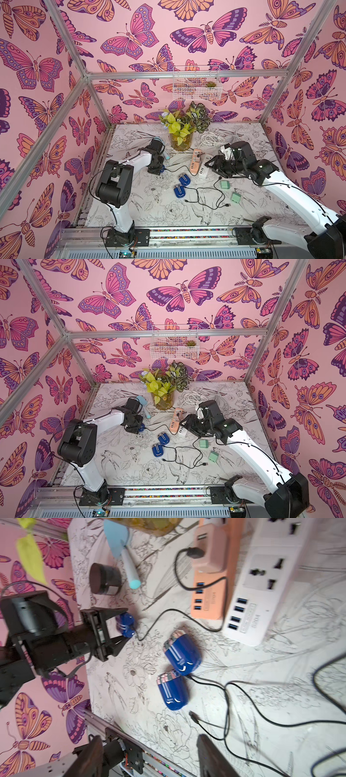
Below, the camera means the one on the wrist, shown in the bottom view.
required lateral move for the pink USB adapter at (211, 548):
Right
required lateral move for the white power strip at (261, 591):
Right
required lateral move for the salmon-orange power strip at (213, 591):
Right
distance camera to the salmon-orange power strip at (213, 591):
23 cm
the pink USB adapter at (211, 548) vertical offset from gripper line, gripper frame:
Up by 10 cm
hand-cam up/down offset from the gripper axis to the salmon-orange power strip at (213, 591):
Up by 5 cm
